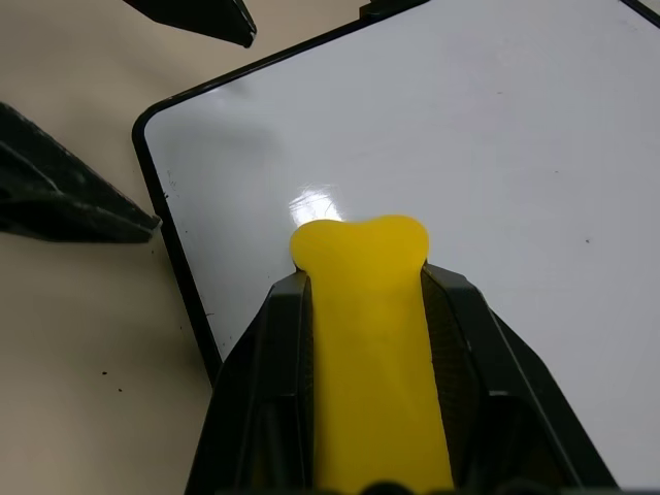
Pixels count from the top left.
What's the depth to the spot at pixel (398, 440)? 8.2cm
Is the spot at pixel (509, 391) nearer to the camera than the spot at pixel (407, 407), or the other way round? the spot at pixel (509, 391)
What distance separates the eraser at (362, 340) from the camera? 9.2cm
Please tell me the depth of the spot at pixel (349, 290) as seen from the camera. 9.8cm
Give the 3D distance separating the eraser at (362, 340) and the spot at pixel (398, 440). 2.2cm
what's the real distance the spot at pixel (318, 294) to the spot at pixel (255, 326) 2.4cm
